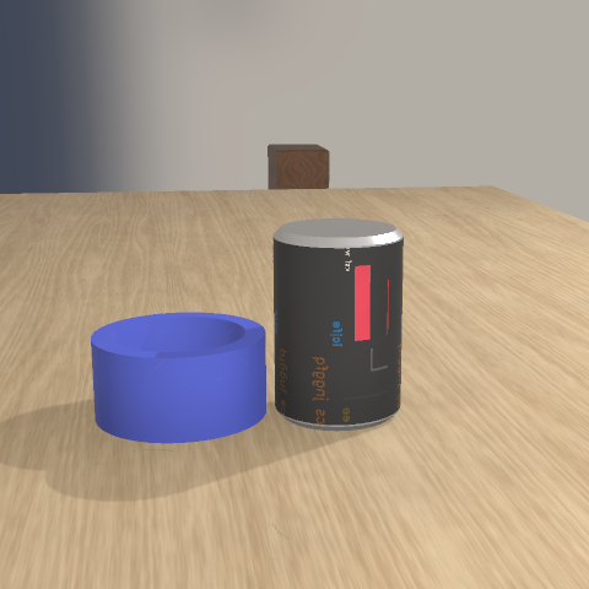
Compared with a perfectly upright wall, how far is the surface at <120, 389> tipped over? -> approx. 0 degrees
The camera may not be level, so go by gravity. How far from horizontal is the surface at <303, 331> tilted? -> approx. 90 degrees
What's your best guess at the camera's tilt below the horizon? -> approx. 13 degrees
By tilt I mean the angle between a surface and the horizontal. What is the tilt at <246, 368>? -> approx. 90 degrees
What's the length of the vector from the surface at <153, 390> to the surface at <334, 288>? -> approx. 0.110 meters
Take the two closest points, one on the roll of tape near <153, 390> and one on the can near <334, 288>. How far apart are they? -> approx. 0.005 meters
